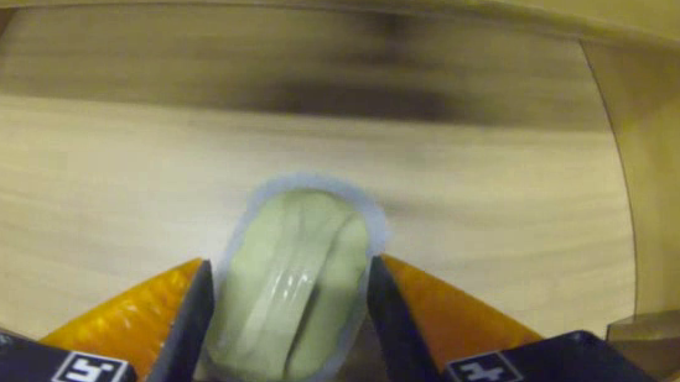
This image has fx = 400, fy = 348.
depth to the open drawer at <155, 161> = 21 cm
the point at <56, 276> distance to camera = 18 cm
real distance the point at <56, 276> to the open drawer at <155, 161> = 10 cm
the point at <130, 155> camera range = 21 cm
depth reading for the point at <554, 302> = 20 cm
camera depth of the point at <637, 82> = 21 cm
